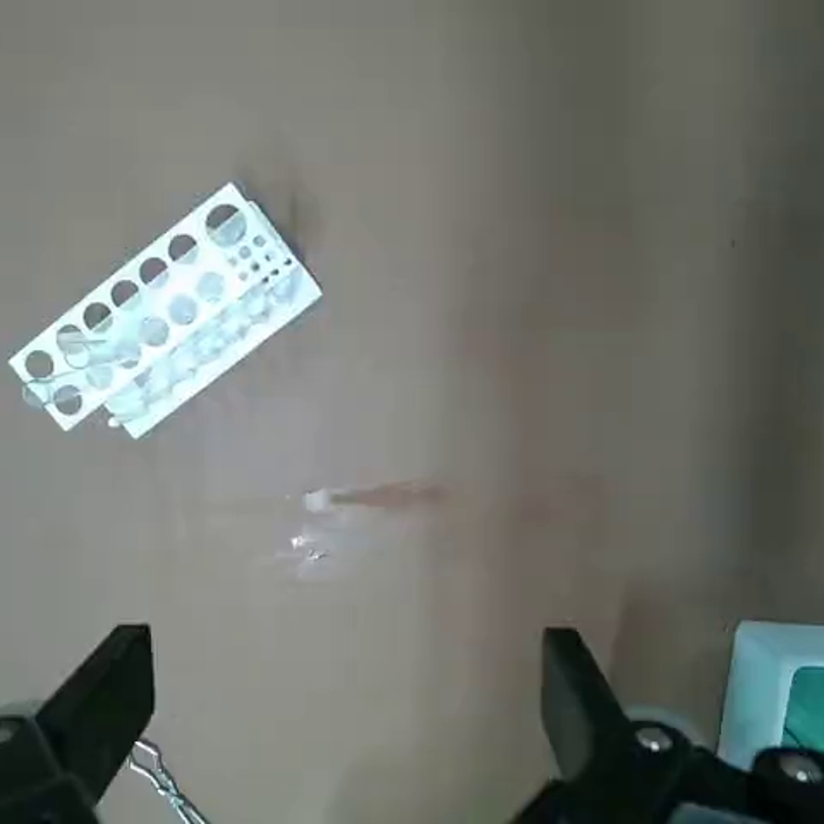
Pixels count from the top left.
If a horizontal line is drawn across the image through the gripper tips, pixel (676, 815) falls below it.
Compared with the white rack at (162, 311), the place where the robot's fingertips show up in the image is lower.
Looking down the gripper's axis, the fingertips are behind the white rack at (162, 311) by 0.36 meters.
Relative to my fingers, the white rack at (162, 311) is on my left.
